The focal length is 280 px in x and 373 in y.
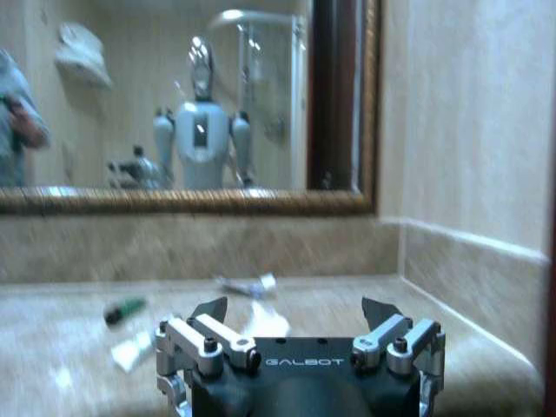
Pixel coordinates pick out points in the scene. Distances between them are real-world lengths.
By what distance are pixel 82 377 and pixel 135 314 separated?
17.5 cm

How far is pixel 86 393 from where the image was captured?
355 millimetres

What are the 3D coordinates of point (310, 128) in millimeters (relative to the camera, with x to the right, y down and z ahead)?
(183, -383, 1701)

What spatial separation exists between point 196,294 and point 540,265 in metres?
0.634

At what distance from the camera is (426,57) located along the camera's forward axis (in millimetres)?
700

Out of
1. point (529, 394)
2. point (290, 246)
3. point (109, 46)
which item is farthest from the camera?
point (109, 46)

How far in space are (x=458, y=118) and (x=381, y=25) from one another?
30.3 cm

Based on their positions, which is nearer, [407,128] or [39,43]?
[407,128]

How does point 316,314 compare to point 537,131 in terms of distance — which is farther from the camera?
point 316,314

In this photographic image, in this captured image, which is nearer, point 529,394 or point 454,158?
point 529,394

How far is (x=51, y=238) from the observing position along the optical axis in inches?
26.26

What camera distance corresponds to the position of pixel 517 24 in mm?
477

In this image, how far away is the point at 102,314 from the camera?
1.813 ft

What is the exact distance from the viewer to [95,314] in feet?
1.796

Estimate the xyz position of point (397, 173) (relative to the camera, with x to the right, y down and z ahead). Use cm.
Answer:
(32.9, -8.4, 79.1)

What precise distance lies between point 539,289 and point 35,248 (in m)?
0.999

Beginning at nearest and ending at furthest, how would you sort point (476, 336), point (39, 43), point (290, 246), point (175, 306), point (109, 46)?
point (476, 336) → point (175, 306) → point (290, 246) → point (39, 43) → point (109, 46)

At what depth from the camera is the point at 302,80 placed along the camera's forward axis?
2.080 metres

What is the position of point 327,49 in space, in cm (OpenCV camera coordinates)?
(28.5, -73.2, 167.9)

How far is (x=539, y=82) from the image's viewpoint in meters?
0.440

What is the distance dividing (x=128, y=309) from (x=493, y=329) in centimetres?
67.2

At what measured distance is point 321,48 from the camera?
168.1cm

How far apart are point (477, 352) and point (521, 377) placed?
0.197 feet
